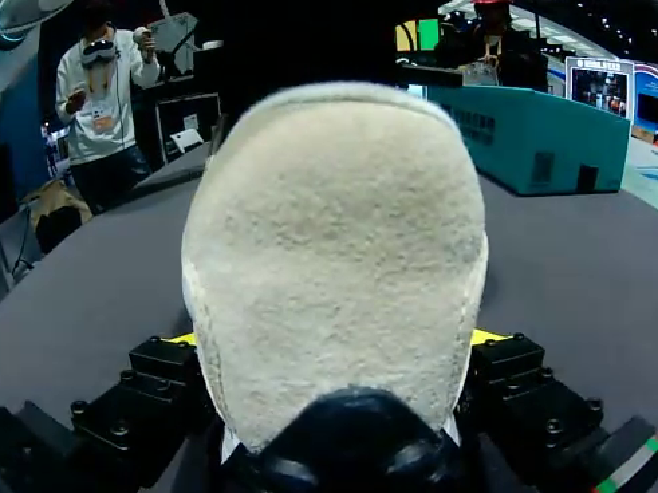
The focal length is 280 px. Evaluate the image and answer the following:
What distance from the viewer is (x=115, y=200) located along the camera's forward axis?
0.38 metres

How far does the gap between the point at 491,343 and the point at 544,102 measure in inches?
13.28

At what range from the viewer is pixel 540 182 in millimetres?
297

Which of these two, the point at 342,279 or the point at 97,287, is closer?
the point at 342,279

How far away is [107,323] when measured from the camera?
0.15 metres

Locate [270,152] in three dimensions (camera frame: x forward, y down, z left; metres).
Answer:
(0.051, -0.018, 0.011)

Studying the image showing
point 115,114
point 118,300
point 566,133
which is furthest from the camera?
point 115,114

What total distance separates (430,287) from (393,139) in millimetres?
30

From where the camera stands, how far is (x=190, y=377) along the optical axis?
0.239 ft

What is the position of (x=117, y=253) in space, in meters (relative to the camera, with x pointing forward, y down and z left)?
(0.236, 0.013, 0.220)

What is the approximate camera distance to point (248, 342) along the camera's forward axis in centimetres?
5.5

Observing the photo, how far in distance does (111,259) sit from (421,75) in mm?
304

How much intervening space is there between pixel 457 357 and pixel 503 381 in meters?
0.02

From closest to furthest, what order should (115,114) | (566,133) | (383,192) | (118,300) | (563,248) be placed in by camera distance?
(383,192), (118,300), (563,248), (566,133), (115,114)

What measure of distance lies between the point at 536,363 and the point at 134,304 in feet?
0.77

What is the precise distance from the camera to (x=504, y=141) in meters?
0.32

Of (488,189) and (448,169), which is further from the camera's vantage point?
(488,189)

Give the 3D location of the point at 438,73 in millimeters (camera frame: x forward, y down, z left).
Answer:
(103, -77, -49)

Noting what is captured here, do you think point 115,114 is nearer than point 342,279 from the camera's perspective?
No

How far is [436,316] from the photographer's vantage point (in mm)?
55

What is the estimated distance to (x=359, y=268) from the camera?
53 millimetres

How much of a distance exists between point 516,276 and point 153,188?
52.2 centimetres

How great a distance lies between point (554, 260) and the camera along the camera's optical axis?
18.6 cm
